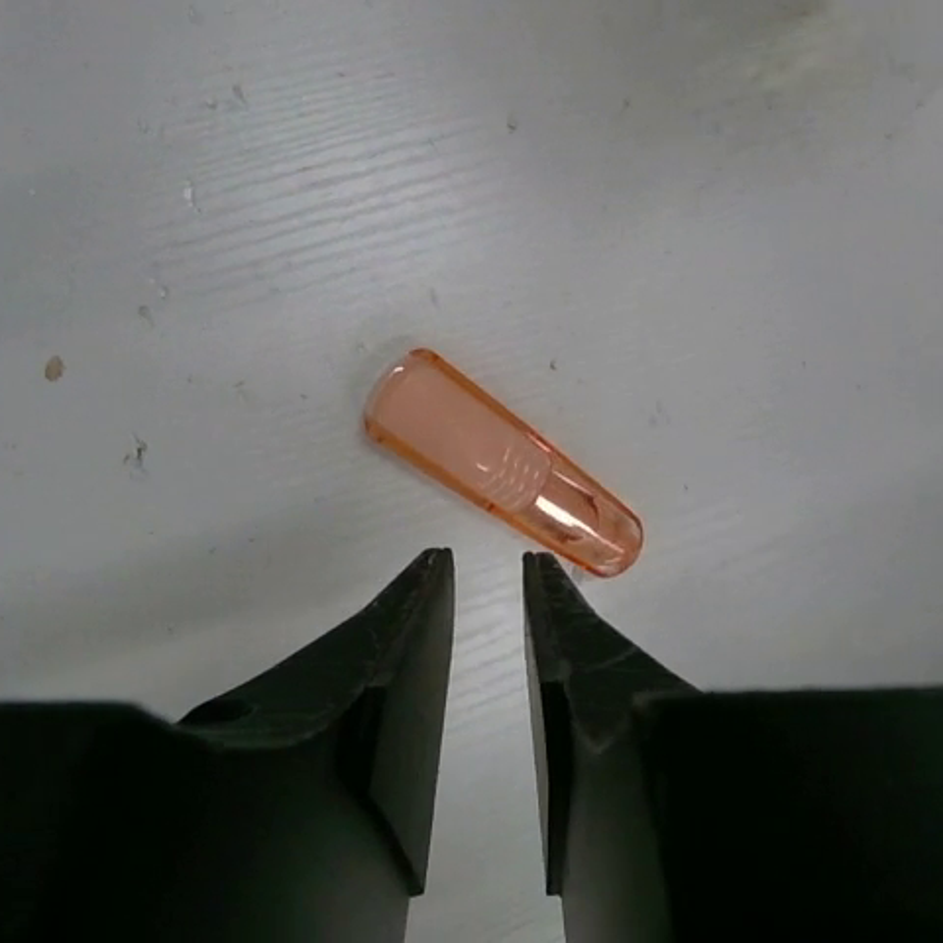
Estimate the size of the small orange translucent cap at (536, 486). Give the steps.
True span ~ 8.6 cm
Edge pixels: (379, 381), (639, 555)
Span in the image = sqrt((639 - 379)**2 + (555 - 381)**2) = 313 px
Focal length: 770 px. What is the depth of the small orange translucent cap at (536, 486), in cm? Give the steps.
Depth = focal length * true span / span in the image = 770 * 8.6 / 313 = 21.2 cm
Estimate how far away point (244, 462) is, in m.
0.195
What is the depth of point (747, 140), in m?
0.218
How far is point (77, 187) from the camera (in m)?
0.178
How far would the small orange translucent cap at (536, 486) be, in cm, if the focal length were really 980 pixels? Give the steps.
Depth = focal length * true span / span in the image = 980 * 8.6 / 313 = 26.9 cm
